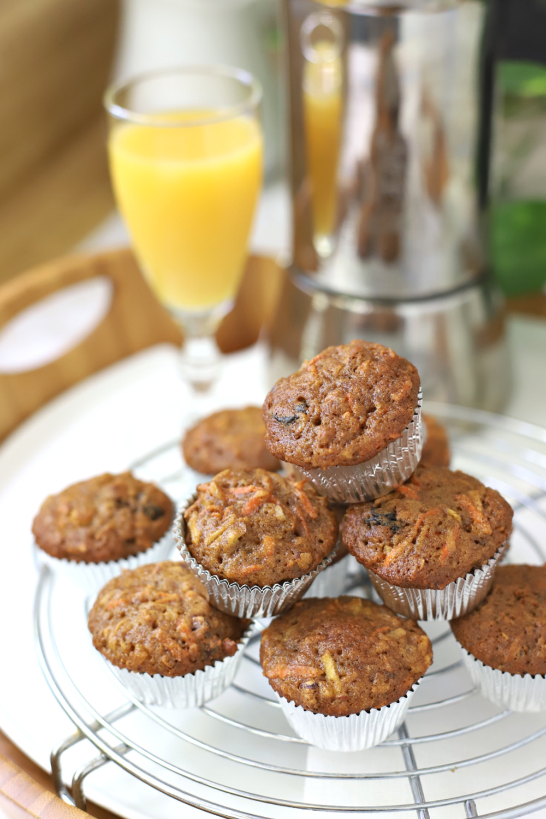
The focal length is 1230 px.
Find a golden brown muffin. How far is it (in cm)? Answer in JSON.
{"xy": [343, 654], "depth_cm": 41.1}
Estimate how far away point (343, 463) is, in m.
0.410
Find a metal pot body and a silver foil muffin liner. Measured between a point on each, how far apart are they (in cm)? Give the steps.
Metal pot body: at (407, 329), depth ≈ 55.4 cm
Silver foil muffin liner: at (245, 594), depth ≈ 41.8 cm
Gap in the image plane ≈ 12.1 cm
Depth gap = 55.4 − 41.8 = 13.6 cm
Straight-line distance = √(gap in the image plane² + depth gap²) = √(12.1² + 13.6²) = 18.2 cm
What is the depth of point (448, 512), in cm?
41.8
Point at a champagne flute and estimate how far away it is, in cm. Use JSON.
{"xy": [188, 193], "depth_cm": 55.2}
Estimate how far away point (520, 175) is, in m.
0.612
